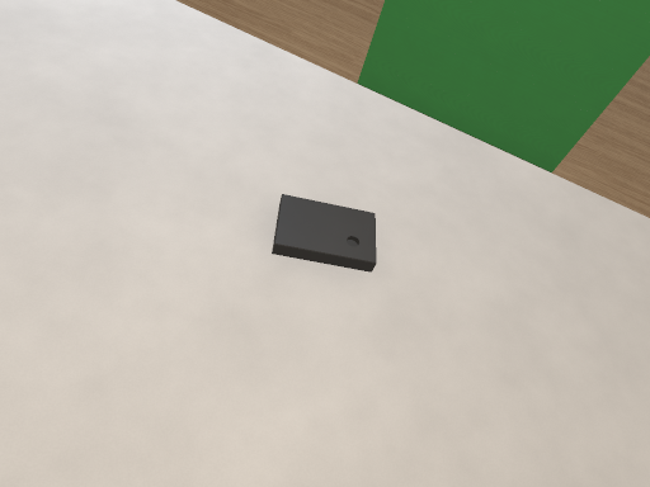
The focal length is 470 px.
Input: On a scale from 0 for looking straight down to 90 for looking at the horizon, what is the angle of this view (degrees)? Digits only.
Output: 40
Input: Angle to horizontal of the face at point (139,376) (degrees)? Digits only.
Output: 0
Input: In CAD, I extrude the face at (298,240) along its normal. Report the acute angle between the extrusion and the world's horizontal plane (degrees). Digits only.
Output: 89
